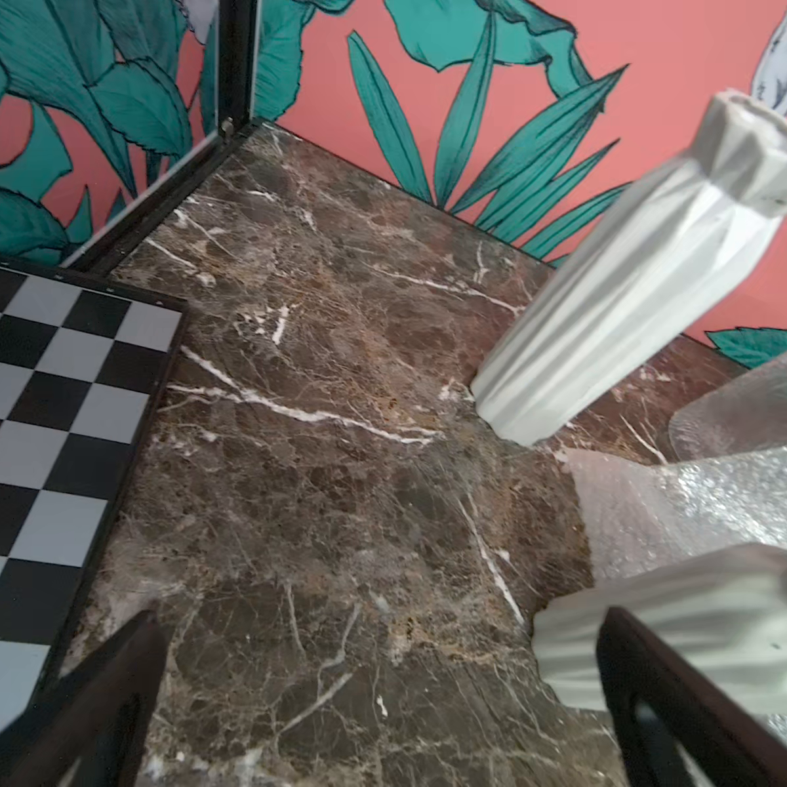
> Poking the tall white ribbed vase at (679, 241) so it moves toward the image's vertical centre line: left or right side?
right
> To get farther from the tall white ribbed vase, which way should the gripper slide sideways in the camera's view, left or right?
left
